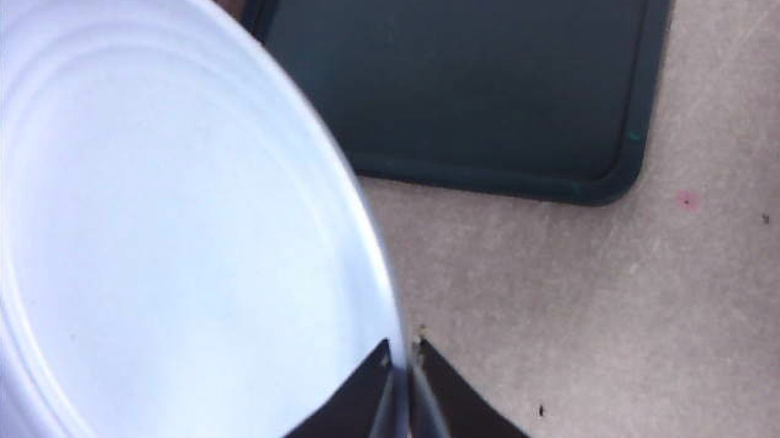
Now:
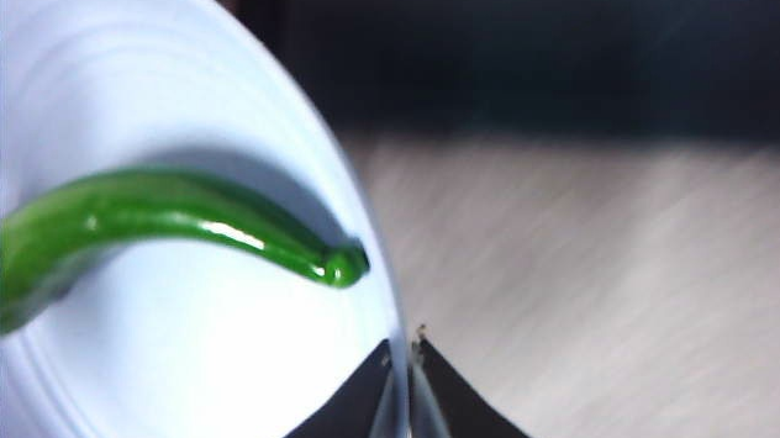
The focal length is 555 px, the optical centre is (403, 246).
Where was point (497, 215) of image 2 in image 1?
[399, 226]
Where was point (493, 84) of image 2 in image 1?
[406, 144]
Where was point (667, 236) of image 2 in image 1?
[501, 245]
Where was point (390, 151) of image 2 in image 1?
hidden
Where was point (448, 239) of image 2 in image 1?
hidden
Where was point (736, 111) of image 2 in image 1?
[541, 175]
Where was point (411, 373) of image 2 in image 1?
on the gripper
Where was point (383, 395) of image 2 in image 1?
on the gripper
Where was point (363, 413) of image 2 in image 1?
on the gripper
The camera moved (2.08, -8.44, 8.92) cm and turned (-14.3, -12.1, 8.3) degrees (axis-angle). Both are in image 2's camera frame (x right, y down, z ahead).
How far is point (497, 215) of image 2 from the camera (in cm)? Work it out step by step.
Same point in image 1: (399, 226)
Lens distortion: small
Without the rotation = (399, 226) rotated by (14.3, 12.1, -8.3) degrees = (507, 73)
Disparity in y = 73 − 215 = -142 px
Pixels from centre = 73 − 246 = -173 px
Depth = (focal length × move down − pixels from centre × move ahead) / disparity = (555 × (-8.44) − (-173) × 8.92) / (-142) = (-4684.2 − (-1543.16)) / (-142) = -3141.04 / (-142) = 22.1 cm
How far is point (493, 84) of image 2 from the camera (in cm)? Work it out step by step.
Same point in image 1: (406, 144)
Lens distortion: small
Without the rotation = (406, 144) rotated by (14.3, 12.1, -8.3) degrees = (503, -22)
Disparity in y = -22 − 84 = -106 px
Pixels from centre = -22 − 246 = -268 px
Depth = (focal length × move down − pixels from centre × move ahead) / disparity = (555 × (-8.44) − (-268) × 8.92) / (-106) = (-4684.2 − (-2390.56)) / (-106) = -2293.64 / (-106) = 21.6 cm
